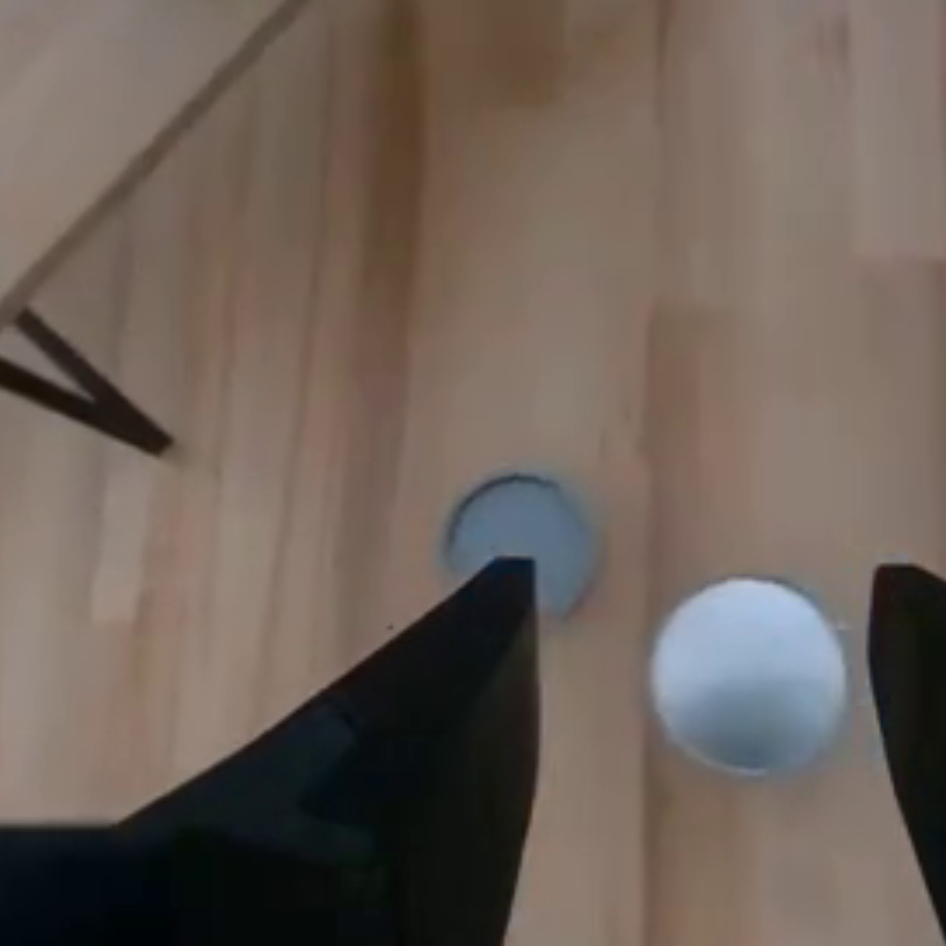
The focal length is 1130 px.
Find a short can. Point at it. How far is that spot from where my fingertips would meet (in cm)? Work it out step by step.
Where the fingertips would meet: at (727, 630), depth ≈ 11.0 cm
Short can: at (519, 533), depth ≈ 46.6 cm
Forward = object depth - fingertip depth = 46.6 - 11.0 = 35.6 cm
Right of the fingertips ≈ -5.3 cm
Down from the fingertips ≈ 2.2 cm
Total distance = √(forward² + right² + down²) = √(35.6² + (-5.3)² + 2.2²) = 36.1 cm
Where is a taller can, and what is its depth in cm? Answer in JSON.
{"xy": [742, 672], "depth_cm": 37.7}
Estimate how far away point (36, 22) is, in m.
0.414
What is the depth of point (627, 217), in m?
0.527
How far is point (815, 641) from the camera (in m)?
0.378
